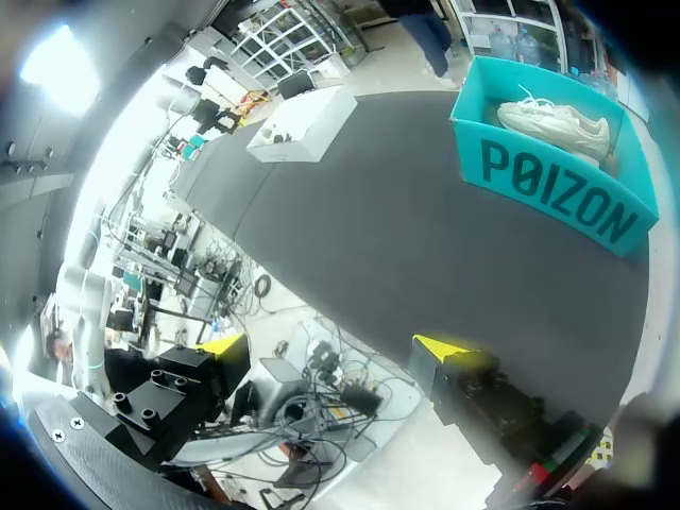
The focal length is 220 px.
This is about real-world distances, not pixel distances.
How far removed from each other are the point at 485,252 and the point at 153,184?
4.657 metres

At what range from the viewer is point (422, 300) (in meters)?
0.359

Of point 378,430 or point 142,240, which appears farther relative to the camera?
point 142,240

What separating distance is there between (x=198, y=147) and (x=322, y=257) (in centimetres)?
285.4

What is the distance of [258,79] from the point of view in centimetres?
374.3

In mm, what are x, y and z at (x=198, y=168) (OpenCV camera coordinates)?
(-1279, -849, 1737)

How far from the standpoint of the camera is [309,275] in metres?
0.516

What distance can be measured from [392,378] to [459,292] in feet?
2.559

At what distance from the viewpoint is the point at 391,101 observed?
0.577 metres

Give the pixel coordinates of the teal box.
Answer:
(551, 190)

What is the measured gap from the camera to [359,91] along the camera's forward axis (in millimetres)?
2126

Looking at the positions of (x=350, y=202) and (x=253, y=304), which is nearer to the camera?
(x=350, y=202)

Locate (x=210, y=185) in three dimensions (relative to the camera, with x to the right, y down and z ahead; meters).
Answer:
(-0.773, -0.459, 1.224)

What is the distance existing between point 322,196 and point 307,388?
1.043 metres

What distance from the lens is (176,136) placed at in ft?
4.212

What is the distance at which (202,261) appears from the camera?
2.330 metres

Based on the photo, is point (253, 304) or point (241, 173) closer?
point (241, 173)

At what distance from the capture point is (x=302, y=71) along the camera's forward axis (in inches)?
43.32
